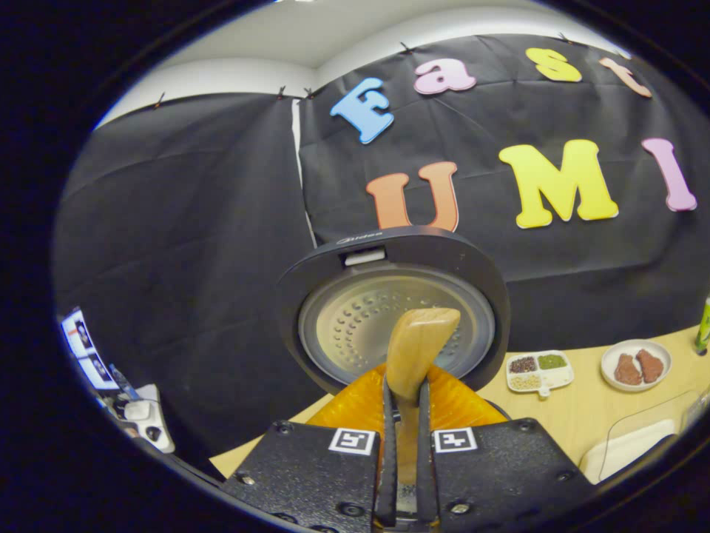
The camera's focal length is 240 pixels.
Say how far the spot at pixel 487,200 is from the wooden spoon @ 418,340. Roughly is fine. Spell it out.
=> twenty-six inches
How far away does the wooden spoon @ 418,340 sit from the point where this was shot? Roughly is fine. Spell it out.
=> four inches
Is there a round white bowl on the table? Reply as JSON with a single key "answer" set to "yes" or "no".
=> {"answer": "yes"}
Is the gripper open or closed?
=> Closed on a wooden object
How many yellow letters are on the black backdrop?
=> There are two yellow letters.
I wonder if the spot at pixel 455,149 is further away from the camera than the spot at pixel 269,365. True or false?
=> false
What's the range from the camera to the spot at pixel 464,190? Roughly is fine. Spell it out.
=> twenty-five inches
